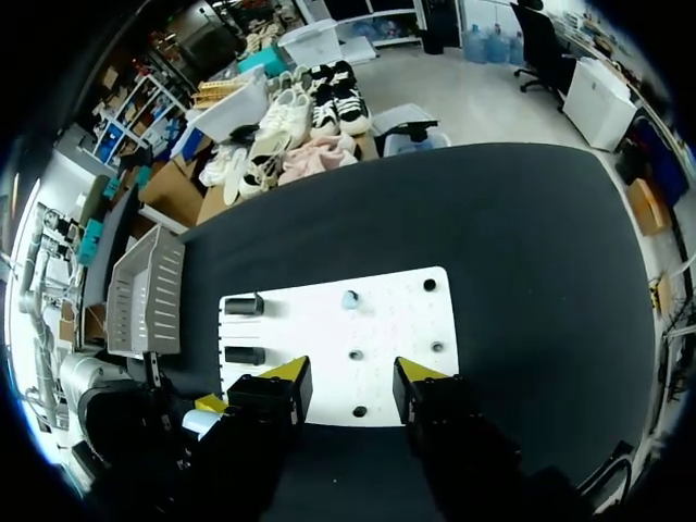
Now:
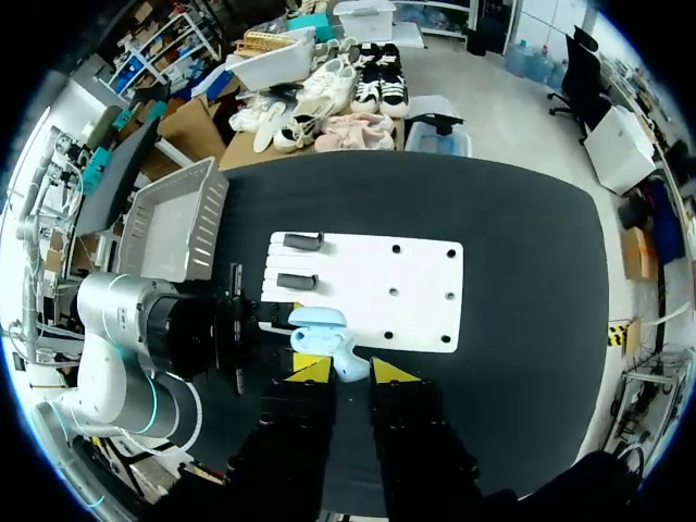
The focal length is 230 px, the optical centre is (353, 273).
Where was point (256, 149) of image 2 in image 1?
[226, 201]
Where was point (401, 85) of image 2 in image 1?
[356, 98]
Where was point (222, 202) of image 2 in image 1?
[179, 269]
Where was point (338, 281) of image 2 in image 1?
[290, 348]
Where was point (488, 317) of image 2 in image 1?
[500, 358]
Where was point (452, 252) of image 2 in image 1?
[431, 283]
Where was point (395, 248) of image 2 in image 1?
[352, 295]
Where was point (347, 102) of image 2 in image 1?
[307, 132]
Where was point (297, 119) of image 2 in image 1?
[255, 161]
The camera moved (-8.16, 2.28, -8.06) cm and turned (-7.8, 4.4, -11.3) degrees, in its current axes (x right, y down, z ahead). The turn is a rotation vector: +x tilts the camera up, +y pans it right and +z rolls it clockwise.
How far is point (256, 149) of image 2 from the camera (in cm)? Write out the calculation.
In image 1: (226, 201)
Lens distortion: too large to triangulate
Depth by eye ≈ 72.3 cm
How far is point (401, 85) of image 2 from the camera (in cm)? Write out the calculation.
In image 1: (356, 98)
Lens distortion: too large to triangulate
Depth by eye ≈ 59.6 cm
